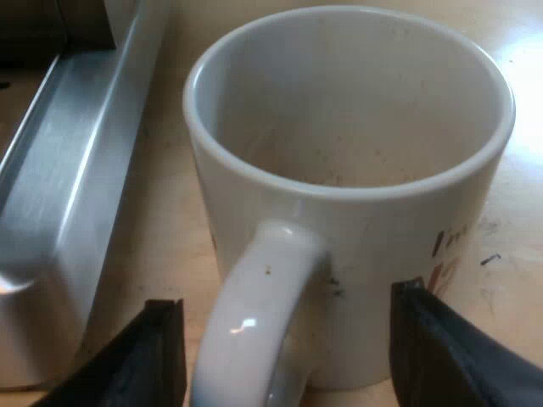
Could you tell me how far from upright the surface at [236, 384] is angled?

About 56°.

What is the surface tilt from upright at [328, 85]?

About 7°.

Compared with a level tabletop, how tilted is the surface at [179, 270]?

About 0°.

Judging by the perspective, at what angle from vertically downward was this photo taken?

About 44°.

